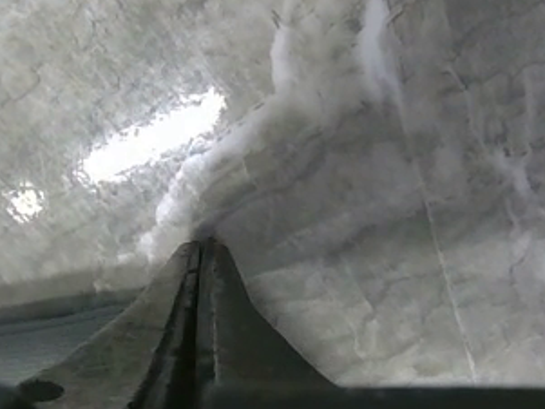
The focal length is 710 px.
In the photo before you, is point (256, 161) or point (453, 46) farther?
point (256, 161)

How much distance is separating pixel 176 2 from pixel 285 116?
0.090 ft

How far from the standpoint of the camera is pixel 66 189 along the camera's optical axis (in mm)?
146

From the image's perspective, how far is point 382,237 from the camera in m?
0.139

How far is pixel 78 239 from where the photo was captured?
0.154 m

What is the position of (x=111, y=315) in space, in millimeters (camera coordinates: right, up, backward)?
(-38, -26, -168)

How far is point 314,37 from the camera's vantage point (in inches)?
4.57

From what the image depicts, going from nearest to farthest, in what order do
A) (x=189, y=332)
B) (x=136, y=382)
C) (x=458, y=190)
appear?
(x=136, y=382), (x=189, y=332), (x=458, y=190)

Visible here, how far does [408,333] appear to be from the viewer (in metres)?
0.154

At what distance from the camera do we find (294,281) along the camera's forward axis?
151 millimetres

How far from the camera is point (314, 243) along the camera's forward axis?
143 millimetres

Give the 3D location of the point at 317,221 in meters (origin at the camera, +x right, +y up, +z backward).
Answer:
(0.009, -0.003, -0.140)

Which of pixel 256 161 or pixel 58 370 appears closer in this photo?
pixel 58 370

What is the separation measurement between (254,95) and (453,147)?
36 millimetres

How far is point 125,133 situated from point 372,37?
5.0cm

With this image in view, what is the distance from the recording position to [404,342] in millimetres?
156

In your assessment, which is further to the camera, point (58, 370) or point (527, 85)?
point (527, 85)

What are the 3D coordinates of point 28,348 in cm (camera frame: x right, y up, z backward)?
(-6.2, -3.7, -17.9)

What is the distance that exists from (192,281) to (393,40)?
2.02 inches

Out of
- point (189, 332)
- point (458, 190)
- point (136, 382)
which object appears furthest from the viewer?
point (458, 190)

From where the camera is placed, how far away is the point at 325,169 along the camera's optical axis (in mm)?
132

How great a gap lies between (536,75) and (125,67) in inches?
2.72

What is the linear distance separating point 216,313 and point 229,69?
0.044 meters
